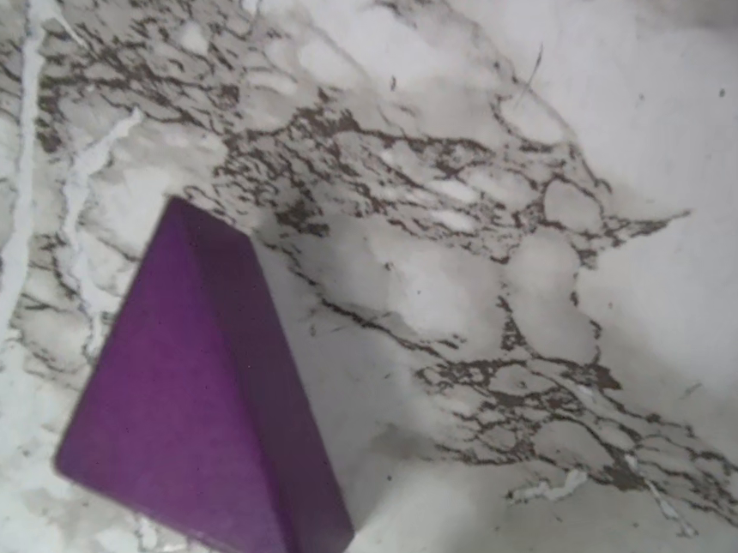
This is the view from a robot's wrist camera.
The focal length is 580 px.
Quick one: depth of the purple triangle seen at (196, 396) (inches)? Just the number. 3.5
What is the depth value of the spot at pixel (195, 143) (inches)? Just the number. 5.0
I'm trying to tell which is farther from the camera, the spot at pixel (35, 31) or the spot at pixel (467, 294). spot at pixel (35, 31)
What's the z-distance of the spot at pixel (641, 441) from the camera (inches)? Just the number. 4.0
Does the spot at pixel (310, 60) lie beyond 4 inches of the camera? yes
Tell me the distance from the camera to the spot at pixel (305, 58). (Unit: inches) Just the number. 4.9
